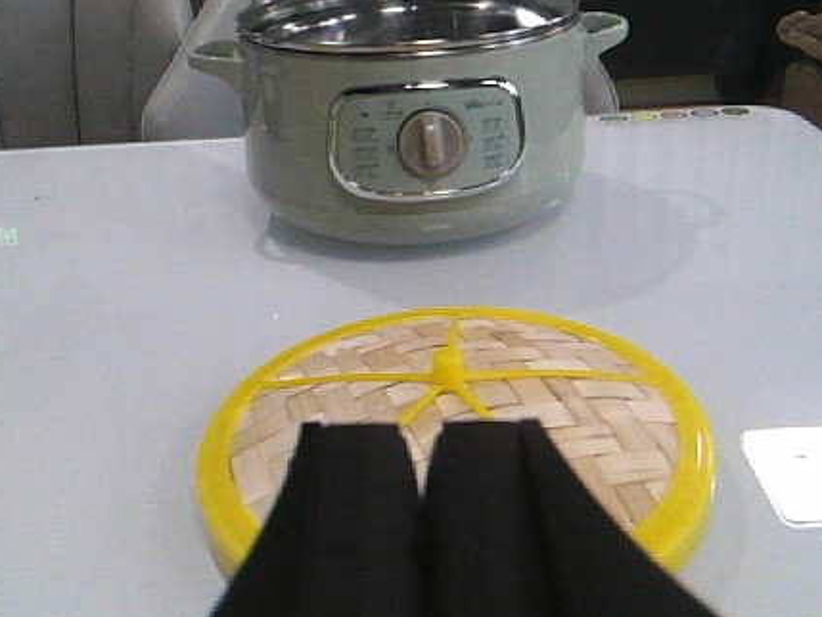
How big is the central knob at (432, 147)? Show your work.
True size ~ 4.0 cm
Opposite edges: (432, 110), (432, 177)
Apparent size = 177 - 110 = 67 px
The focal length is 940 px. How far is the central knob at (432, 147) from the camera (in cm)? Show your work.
Distance from the camera = focal length * true size / apparent size = 940 * 4.0 / 67 = 56.1 cm
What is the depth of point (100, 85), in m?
1.494
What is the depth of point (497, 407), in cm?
39.7
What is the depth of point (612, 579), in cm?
8.2
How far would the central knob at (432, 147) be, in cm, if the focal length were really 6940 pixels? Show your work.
Distance from the camera = focal length * true size / apparent size = 6940 * 4.0 / 67 = 414.3 cm
